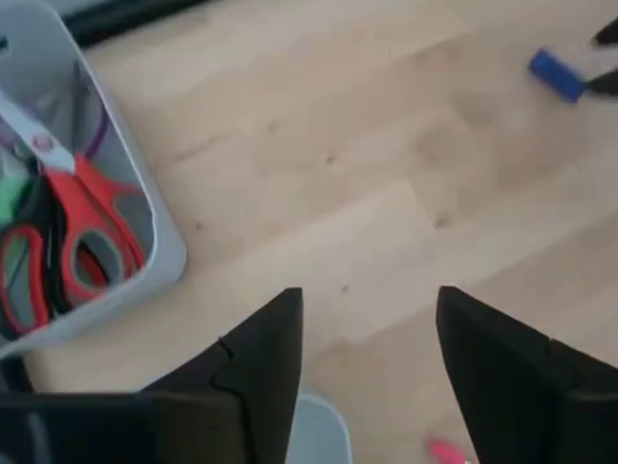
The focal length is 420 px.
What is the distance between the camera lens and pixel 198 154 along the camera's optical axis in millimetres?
329

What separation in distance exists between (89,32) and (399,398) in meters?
0.365

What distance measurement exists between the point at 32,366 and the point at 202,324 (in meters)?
0.120

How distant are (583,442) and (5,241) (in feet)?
0.945

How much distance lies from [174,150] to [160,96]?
47 millimetres

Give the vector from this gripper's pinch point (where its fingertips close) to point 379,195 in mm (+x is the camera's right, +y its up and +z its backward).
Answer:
(38, 48, -213)

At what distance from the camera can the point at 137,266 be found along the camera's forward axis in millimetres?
275

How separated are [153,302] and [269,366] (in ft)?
0.852

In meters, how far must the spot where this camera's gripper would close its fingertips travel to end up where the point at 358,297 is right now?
0.201

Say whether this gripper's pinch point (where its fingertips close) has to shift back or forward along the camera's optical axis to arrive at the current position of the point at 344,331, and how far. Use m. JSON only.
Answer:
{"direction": "forward", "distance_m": 0.193}

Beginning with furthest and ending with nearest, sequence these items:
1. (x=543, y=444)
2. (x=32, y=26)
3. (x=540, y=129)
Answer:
(x=540, y=129)
(x=32, y=26)
(x=543, y=444)

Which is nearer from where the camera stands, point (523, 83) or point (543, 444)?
point (543, 444)

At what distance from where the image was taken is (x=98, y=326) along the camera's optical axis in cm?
30.5

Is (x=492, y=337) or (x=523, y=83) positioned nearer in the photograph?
(x=492, y=337)

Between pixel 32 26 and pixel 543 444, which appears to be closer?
pixel 543 444

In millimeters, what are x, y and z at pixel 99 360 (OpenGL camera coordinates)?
(-147, -90, -300)

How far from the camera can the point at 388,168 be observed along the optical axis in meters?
0.325

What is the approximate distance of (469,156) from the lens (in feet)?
1.072

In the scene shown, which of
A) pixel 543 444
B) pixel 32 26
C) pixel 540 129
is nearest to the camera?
pixel 543 444

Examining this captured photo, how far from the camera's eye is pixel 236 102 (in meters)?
0.337

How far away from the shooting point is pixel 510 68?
1.120ft

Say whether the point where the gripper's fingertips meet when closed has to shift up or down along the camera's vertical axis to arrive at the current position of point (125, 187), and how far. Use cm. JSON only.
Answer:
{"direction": "up", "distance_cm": 5.0}

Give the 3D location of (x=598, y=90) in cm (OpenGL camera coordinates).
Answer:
(20.4, 10.0, -28.0)

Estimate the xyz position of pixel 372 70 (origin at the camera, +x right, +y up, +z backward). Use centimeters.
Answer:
(5.3, 13.3, -34.1)

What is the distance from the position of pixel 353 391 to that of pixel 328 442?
38mm

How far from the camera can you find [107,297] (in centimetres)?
23.3

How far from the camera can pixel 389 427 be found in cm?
28.9
